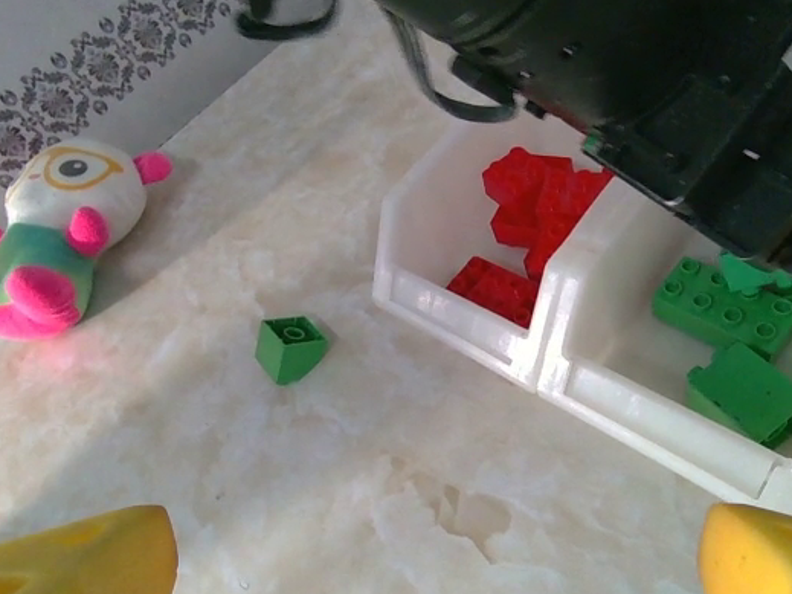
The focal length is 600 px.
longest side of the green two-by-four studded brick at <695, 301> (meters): 0.064
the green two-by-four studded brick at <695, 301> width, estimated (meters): 0.028
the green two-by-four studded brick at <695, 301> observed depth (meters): 0.302
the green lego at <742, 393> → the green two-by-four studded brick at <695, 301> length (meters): 0.059
